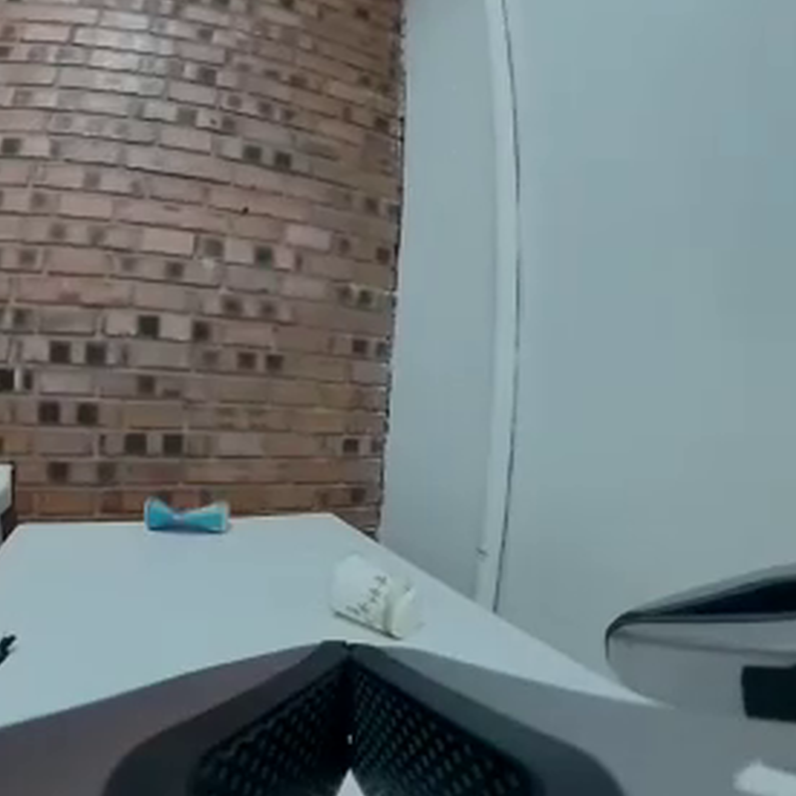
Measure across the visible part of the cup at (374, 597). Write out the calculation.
Real size ≈ 9.4 cm
Opposite edges: (333, 577), (411, 616)
Size in the image = sqrt((411 - 333)^2 + (616 - 577)^2) = 87 px
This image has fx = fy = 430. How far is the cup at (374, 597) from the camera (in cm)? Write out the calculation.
Depth = focal length * real size / size in the image = 430 * 9.4 / 87 = 46.5 cm
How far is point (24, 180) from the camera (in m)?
0.681
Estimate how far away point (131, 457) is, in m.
0.832
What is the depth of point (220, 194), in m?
0.851
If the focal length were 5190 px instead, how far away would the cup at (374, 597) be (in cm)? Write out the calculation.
Depth = focal length * real size / size in the image = 5190 * 9.4 / 87 = 560.8 cm
